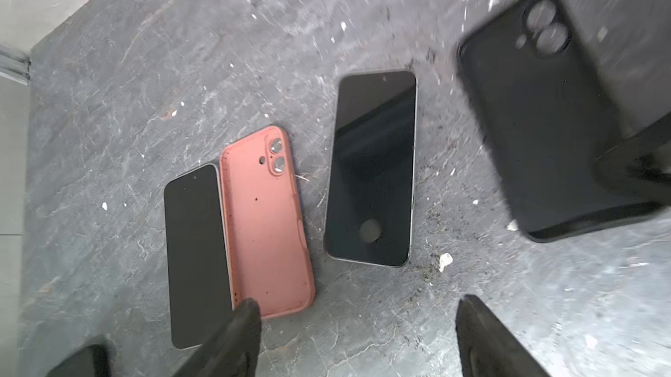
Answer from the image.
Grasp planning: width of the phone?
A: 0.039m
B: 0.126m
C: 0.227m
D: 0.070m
D: 0.070m
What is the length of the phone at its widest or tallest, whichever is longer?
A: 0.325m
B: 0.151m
B: 0.151m
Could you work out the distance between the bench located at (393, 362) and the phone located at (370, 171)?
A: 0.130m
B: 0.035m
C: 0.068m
A: 0.130m
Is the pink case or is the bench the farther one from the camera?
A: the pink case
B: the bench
A: the pink case
